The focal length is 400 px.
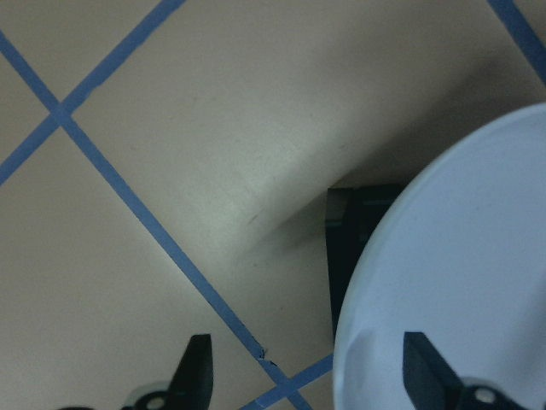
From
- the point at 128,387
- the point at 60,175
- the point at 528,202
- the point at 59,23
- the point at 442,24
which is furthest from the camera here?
the point at 128,387

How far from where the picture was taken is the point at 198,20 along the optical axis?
22.7 centimetres

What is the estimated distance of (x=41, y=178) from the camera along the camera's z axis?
26.2 centimetres

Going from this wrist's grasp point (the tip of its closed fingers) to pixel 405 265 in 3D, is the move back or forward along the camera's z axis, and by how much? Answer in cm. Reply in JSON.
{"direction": "forward", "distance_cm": 2.2}

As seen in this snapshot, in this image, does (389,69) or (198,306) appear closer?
(389,69)

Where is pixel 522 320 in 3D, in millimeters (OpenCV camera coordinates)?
(127, 59, 203)

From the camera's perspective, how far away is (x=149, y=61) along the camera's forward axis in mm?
236

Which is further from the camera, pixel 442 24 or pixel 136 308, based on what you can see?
pixel 136 308

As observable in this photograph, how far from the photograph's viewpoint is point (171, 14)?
228 mm

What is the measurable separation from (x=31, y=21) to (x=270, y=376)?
10.77 inches

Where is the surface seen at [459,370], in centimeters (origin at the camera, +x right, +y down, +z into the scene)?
(9.5, 8.4, 20.3)

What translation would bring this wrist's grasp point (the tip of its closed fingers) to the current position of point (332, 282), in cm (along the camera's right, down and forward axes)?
(1.3, -2.4, 1.7)

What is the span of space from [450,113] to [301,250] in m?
0.117

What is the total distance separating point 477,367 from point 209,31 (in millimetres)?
234

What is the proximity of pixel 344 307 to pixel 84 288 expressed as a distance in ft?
0.657

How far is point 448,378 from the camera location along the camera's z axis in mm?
115

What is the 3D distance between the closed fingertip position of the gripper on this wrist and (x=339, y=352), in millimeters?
14

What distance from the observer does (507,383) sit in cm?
20.8

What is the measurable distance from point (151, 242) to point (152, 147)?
0.062 m

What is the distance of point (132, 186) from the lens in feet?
0.836

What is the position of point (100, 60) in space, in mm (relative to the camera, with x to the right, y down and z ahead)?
(-106, -89, 239)

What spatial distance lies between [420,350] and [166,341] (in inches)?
7.72

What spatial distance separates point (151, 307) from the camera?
0.273 metres

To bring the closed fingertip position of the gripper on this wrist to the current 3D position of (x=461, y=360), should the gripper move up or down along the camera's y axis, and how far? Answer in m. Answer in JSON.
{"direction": "down", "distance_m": 0.022}

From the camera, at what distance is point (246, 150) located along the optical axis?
23.9 cm

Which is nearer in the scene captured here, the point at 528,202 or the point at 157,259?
the point at 528,202

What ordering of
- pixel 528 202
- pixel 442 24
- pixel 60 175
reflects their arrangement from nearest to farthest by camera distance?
pixel 528 202
pixel 442 24
pixel 60 175
